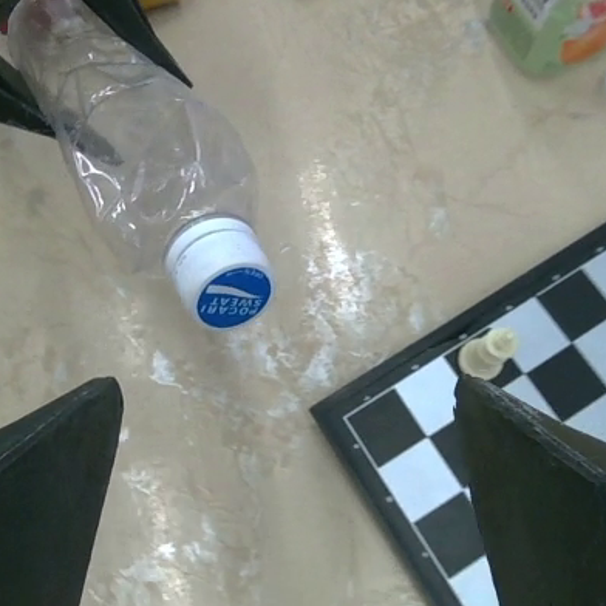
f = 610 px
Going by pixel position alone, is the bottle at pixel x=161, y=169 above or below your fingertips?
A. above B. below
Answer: A
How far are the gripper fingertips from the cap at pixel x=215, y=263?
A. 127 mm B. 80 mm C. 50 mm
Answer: C
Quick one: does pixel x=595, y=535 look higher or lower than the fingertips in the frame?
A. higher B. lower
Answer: B
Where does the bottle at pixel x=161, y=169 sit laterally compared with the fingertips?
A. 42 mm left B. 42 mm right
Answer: A
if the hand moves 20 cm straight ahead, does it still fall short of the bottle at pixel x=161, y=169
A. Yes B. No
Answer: B
